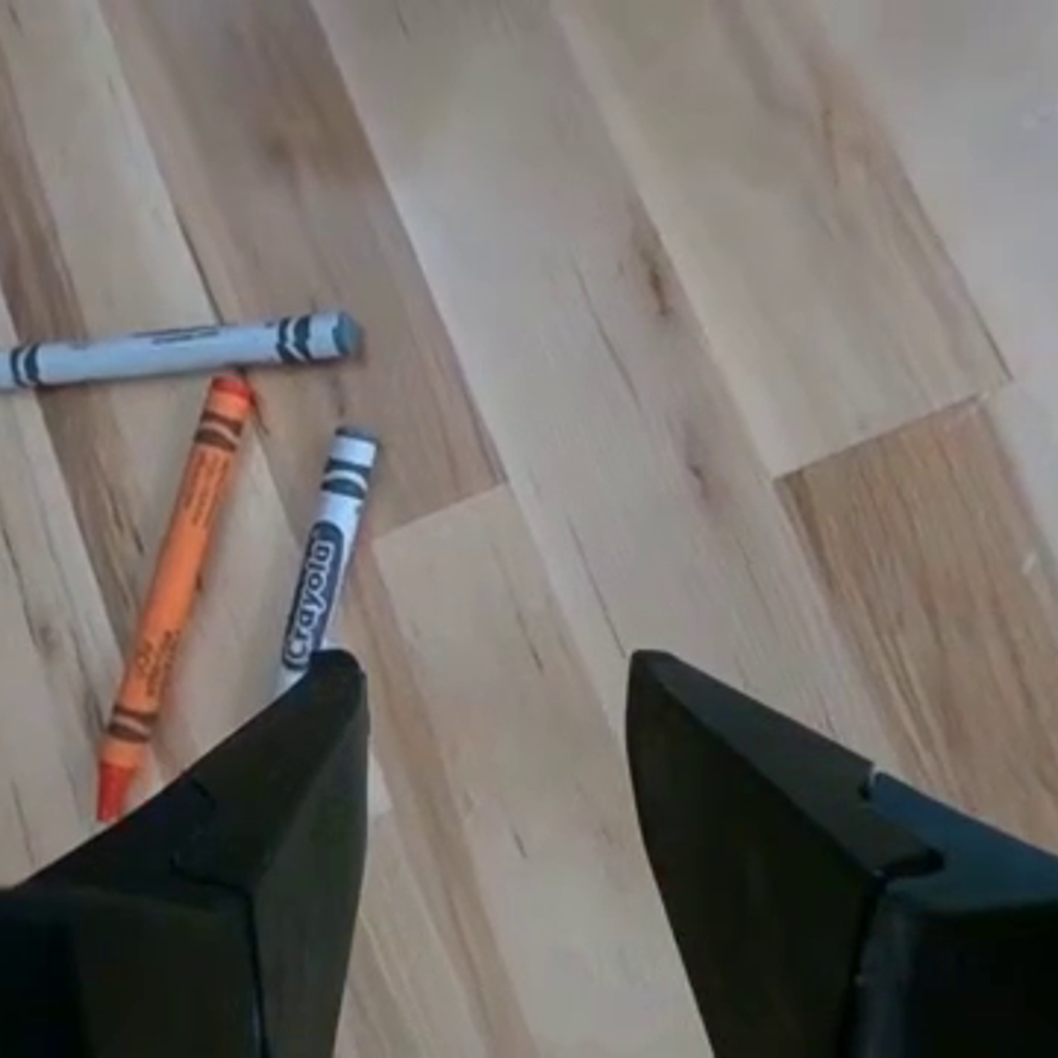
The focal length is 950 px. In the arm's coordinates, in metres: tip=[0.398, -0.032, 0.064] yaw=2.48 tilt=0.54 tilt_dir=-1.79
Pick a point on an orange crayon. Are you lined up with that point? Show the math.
Orange crayon: pixel (174, 589)
Spot straight below the gripper: (573, 675)
Gap right in the image ≈ -0.078 m
Gap up in the image ≈ 0.017 m
Image right, in the arm's axes = (cos(yaw), sin(yaw)) = (cos(2.48), sin(2.48)) = (-0.789, 0.614)
Image up, in the arm's axes = (-sin(yaw), cos(yaw)) = (-0.614, -0.789)
Move = gap right × image right + gap up × image up = -0.078 × (-0.789, 0.614) + 0.017 × (-0.614, -0.789) = (0.051, -0.061) m
New position = tip + move = (0.398, -0.032) + (0.051, -0.061) = (0.449, -0.093) m
Length of the move = √(0.051² + (-0.061)²) = 0.080 m
Lined up (within 0.02 m)? 0.080 ≥ 0.02, so no
